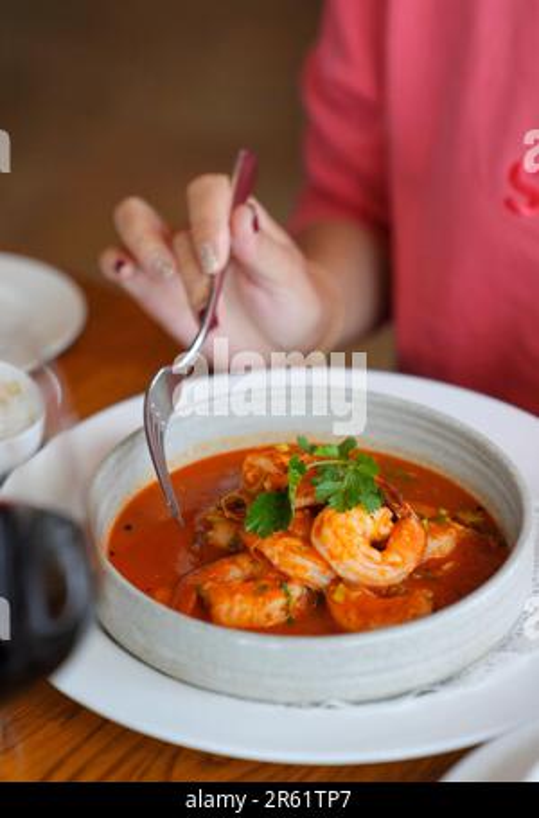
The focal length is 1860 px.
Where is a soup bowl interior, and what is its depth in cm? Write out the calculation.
Pixel: (333, 651)
Endpoints: (103, 569), (530, 554)
Apparent size = √((530 − 103)² + (569 − 554)²) = 427 px
Actual size ≈ 18.4 cm
Distance = focal length × actual size / apparent size = 1860 × 18.4 / 427 = 80.1 cm
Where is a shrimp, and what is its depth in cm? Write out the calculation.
Pixel: (243, 594)
Endpoints: (178, 586), (309, 601)
Apparent size = √((309 − 178)² + (601 − 586)²) = 132 px
Actual size ≈ 5.8 cm
Distance = focal length × actual size / apparent size = 1860 × 5.8 / 132 = 81.7 cm
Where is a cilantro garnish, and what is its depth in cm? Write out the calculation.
Pixel: (327, 480)
Endpoints: (247, 516), (374, 461)
Apparent size = √((374 − 247)² + (516 − 461)²) = 138 px
Actual size ≈ 6.4 cm
Distance = focal length × actual size / apparent size = 1860 × 6.4 / 138 = 86.3 cm
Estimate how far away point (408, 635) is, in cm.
77.9
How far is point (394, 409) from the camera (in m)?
0.95
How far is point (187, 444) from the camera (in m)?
0.96
